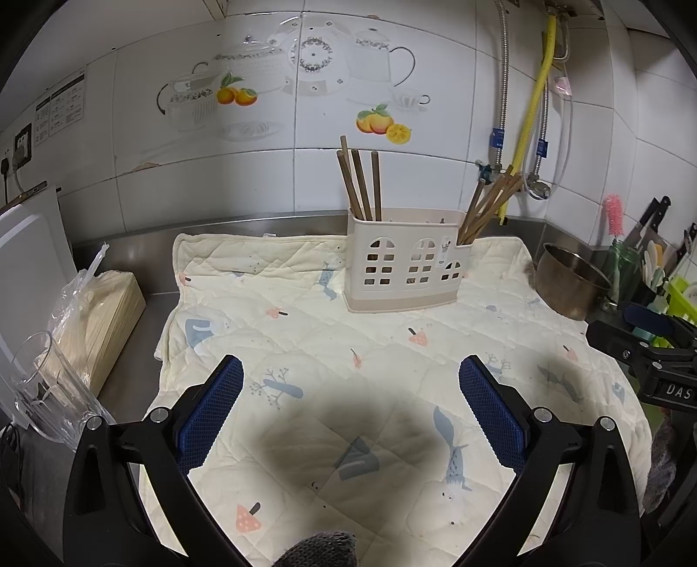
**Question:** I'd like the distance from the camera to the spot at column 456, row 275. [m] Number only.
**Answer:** 0.410

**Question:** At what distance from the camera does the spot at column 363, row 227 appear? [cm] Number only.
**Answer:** 32.8

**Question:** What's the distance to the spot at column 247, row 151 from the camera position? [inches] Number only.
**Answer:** 14.4

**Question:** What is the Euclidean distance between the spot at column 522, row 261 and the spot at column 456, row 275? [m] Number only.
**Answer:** 0.293

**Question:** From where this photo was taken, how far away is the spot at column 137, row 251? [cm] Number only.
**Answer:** 35.8

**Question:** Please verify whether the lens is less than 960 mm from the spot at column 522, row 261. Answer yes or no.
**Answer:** yes

